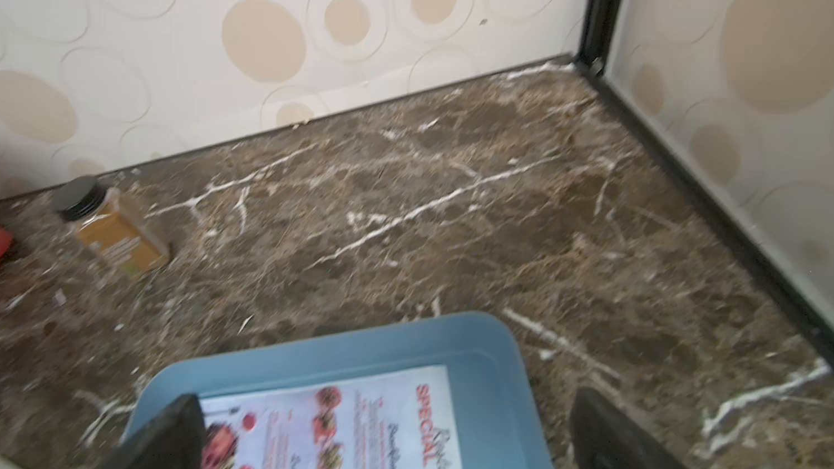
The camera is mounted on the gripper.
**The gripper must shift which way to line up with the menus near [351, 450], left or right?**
left

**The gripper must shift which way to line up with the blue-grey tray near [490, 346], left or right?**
right

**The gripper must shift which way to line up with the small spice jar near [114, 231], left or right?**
left

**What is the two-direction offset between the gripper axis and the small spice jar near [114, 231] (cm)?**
left 25.8, down 9.4

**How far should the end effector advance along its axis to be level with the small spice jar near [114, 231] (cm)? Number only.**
23.6

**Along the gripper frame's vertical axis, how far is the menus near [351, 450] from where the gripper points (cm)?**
down 16.7

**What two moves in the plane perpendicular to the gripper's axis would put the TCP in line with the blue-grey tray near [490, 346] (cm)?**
right 7.4, down 12.1

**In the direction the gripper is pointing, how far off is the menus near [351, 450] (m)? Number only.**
0.092

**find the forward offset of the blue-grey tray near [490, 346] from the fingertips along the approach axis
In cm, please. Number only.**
13.4

